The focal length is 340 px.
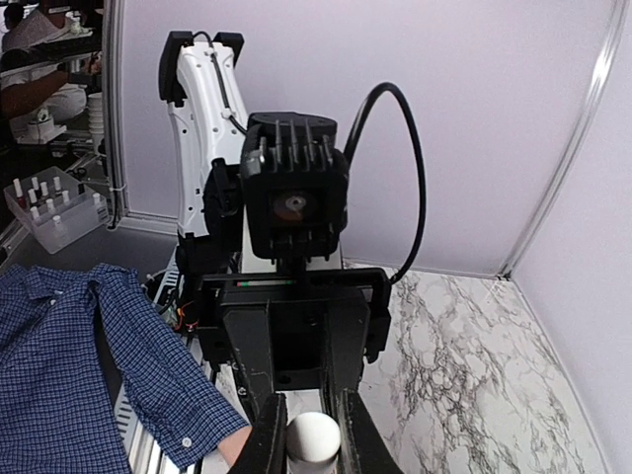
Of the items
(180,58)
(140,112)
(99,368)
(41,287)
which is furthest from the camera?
(140,112)

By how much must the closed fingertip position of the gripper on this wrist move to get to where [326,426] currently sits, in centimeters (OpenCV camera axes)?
(0.3, -0.4, -1.8)

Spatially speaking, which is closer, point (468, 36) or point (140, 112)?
point (468, 36)

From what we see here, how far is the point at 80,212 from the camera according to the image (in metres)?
0.617

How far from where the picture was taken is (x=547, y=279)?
705 millimetres

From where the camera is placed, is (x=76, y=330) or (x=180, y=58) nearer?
(x=180, y=58)

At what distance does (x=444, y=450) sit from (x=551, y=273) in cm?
54.1

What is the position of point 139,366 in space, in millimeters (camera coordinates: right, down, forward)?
(-235, 186, 411)

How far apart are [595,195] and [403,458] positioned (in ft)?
2.252

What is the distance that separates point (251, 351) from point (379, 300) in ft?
0.248

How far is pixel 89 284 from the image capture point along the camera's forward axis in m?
0.446

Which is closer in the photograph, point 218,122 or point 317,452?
point 317,452

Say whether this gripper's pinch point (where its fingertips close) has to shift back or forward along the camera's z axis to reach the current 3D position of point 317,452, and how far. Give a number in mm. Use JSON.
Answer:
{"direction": "back", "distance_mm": 21}

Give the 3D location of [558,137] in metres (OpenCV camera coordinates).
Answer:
(0.608, -0.232, 0.648)

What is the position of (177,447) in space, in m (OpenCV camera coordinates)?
(-0.166, 0.272, 0.352)

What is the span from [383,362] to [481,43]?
2.065 ft

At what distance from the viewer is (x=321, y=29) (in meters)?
0.534

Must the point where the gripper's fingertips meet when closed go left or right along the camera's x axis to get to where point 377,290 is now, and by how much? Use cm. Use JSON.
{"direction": "right", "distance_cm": 3.6}

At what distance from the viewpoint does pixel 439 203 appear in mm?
746

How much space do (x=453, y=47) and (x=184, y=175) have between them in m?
0.540

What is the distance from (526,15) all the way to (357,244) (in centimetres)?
65.1

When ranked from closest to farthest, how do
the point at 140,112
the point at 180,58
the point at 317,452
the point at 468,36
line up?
1. the point at 317,452
2. the point at 180,58
3. the point at 468,36
4. the point at 140,112

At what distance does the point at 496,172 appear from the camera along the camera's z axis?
0.702m

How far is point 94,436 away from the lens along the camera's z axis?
324 mm

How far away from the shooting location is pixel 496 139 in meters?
0.657

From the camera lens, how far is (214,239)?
29.0 cm

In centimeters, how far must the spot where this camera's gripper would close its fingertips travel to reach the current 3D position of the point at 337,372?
3.7
